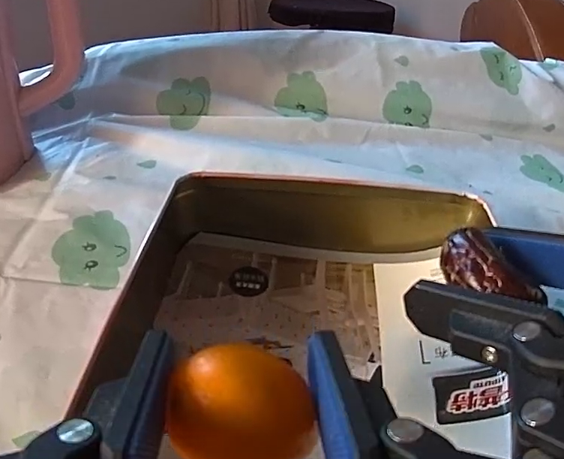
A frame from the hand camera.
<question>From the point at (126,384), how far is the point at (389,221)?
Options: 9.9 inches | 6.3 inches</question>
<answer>6.3 inches</answer>
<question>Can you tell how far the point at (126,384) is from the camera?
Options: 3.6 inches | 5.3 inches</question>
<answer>3.6 inches</answer>
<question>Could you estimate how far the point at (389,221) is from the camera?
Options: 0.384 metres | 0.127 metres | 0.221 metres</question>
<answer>0.221 metres</answer>
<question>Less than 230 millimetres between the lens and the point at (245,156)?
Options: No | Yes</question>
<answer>No</answer>
